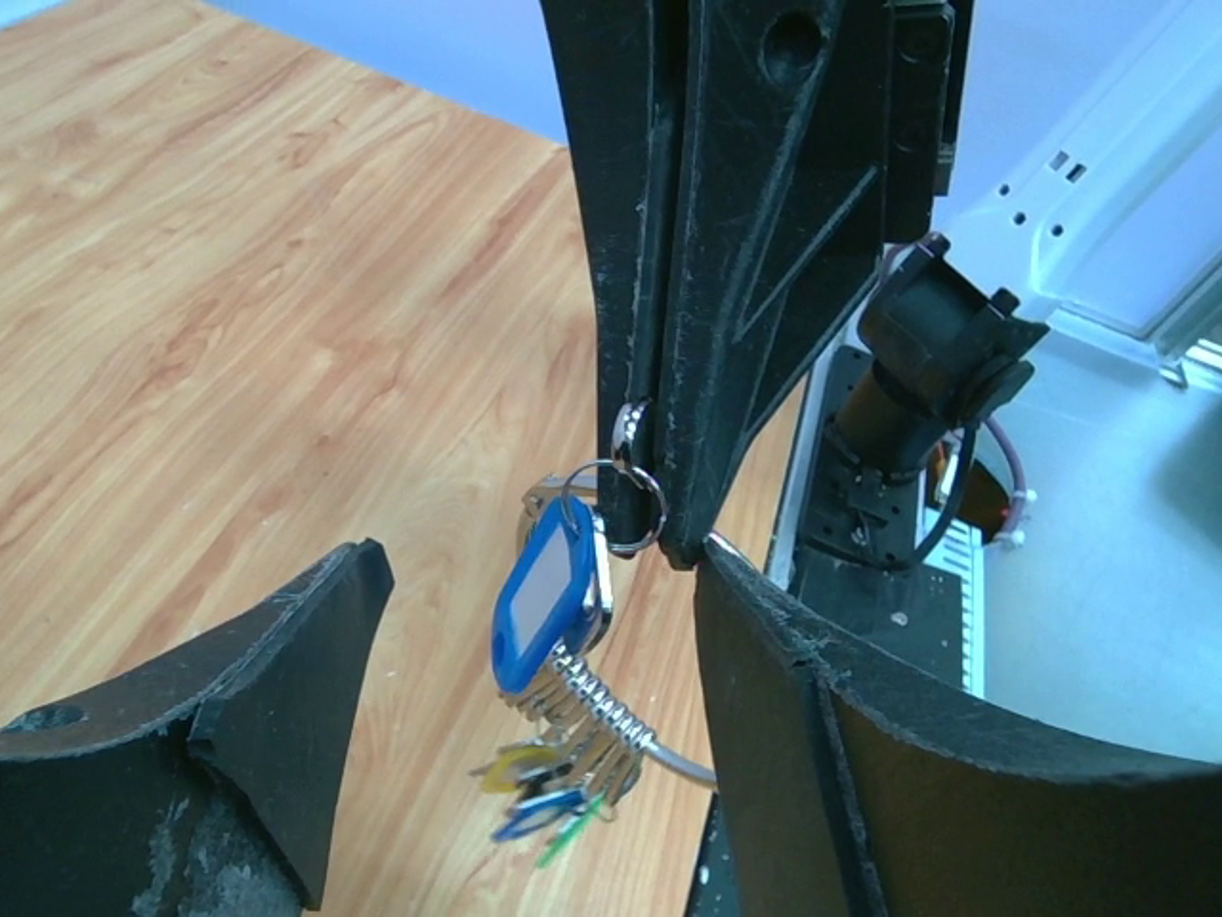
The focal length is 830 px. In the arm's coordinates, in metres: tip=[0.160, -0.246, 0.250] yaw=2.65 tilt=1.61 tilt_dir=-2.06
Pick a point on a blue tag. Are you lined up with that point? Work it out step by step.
Blue tag: pixel (548, 597)
Where the gripper would land if it went straight down: (530, 562)
Offset right in the image ≈ 0.002 m
Offset up in the image ≈ -0.012 m
Image right, in the arm's axes = (cos(yaw), sin(yaw)) = (cos(2.65), sin(2.65)) = (-0.882, 0.472)
Image up, in the arm's axes = (-sin(yaw), cos(yaw)) = (-0.472, -0.882)
Move = offset right × image right + offset up × image up = 0.002 × (-0.882, 0.472) + (-0.012) × (-0.472, -0.882) = (0.004, 0.012) m
Target = tip + move = (0.160, -0.246) + (0.004, 0.012) = (0.164, -0.234) m
Length of the move = √(0.004² + 0.012²) = 0.013 m
Lined up (within 0.02 m)? 0.013 < 0.02, so yes
